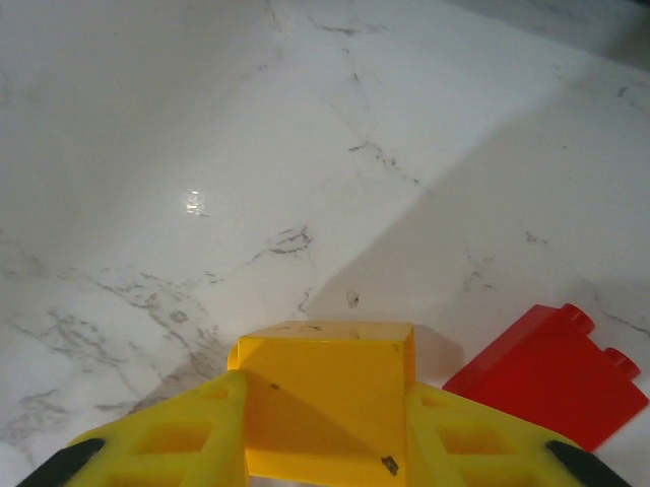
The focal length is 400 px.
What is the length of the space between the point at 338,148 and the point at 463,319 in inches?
2.57

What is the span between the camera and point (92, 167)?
0.450 feet

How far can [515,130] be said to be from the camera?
4.78 inches

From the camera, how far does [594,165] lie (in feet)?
0.387

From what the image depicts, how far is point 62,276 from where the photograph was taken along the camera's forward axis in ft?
0.447

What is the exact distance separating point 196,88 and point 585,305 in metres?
0.140

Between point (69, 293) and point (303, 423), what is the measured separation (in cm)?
9.8

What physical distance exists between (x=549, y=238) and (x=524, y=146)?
0.095 feet

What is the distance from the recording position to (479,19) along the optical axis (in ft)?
0.408

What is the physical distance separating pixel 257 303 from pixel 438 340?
57mm

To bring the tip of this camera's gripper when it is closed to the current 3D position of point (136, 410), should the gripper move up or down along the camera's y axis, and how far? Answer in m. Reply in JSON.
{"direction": "down", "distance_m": 0.018}

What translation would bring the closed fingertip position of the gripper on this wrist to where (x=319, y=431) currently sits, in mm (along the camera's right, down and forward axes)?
(-2, 4, -7)

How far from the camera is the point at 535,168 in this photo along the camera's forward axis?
120 mm

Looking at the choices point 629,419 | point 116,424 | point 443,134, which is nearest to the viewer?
point 116,424

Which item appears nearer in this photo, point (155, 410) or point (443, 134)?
point (155, 410)

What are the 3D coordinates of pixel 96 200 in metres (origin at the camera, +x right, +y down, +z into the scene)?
(-0.078, -0.016, 0.136)

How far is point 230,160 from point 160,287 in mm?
48

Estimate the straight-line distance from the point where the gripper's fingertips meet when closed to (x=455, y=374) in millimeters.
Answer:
46

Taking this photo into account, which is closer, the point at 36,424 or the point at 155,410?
the point at 155,410

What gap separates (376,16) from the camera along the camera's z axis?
0.129m

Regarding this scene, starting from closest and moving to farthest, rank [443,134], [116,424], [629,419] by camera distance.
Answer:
[116,424] < [629,419] < [443,134]

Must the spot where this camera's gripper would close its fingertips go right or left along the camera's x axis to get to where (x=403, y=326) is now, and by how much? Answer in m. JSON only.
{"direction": "right", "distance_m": 0.022}

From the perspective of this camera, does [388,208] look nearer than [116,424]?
No

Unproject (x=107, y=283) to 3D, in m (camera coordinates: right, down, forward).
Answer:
(-0.073, 0.012, 0.134)

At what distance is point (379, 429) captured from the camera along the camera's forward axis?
0.083 meters

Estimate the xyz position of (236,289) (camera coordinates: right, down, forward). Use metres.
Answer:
(-0.029, 0.014, 0.129)

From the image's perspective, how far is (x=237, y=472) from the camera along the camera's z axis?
0.222 feet
